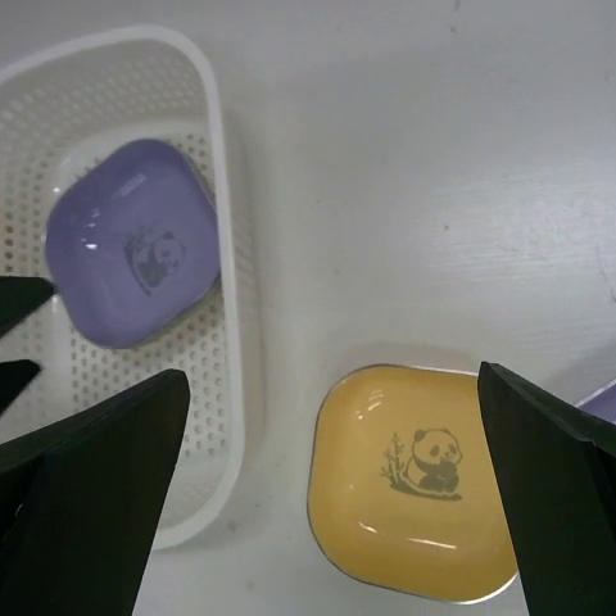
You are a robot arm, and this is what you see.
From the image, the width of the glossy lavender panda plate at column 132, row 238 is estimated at 13.7 centimeters.
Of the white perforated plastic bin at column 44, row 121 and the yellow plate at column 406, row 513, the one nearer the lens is the yellow plate.
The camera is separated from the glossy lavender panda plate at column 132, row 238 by 41.2 centimeters.
